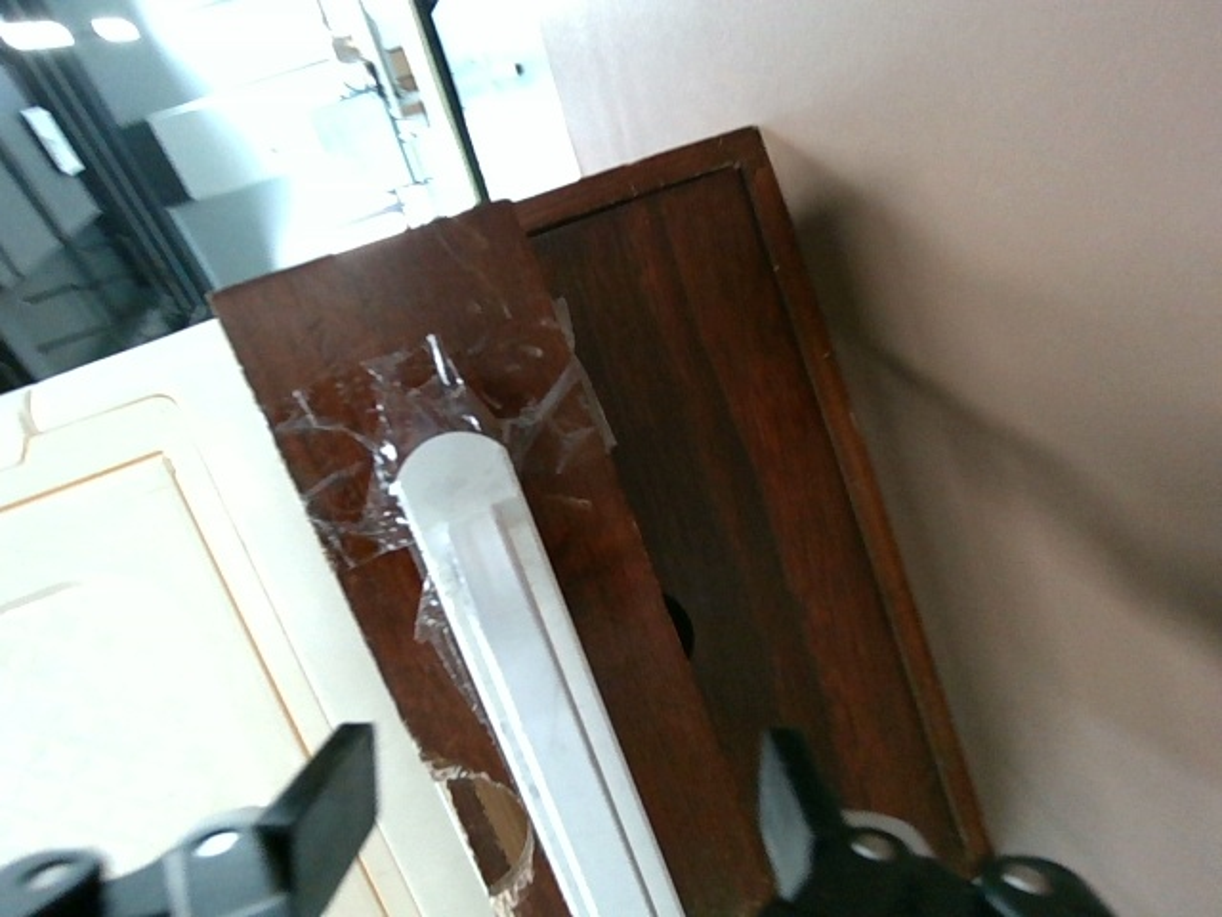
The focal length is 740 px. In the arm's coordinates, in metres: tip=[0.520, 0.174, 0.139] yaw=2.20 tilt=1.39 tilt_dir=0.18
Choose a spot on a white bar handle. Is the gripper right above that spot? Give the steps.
White bar handle: pixel (526, 652)
Going straight down, the gripper lands at: (1103, 459)
Gap right in the image ≈ -0.015 m
Gap up in the image ≈ -0.010 m
Image right, in the arm's axes = (cos(yaw), sin(yaw)) = (cos(2.20), sin(2.20)) = (-0.589, 0.808)
Image up, in the arm's axes = (-sin(yaw), cos(yaw)) = (-0.808, -0.589)
Move = gap right * image right + gap up * image up = -0.015 * (-0.589, 0.808) + (-0.010) * (-0.808, -0.589) = (0.017, -0.006) m
New position = tip + move = (0.520, 0.174) + (0.017, -0.006) = (0.537, 0.168) m
Distance to move = sqrt(0.017^2 + (-0.006)^2) = 0.018 m
Lined up (within 0.02 m)? 0.018 < 0.02, so yes
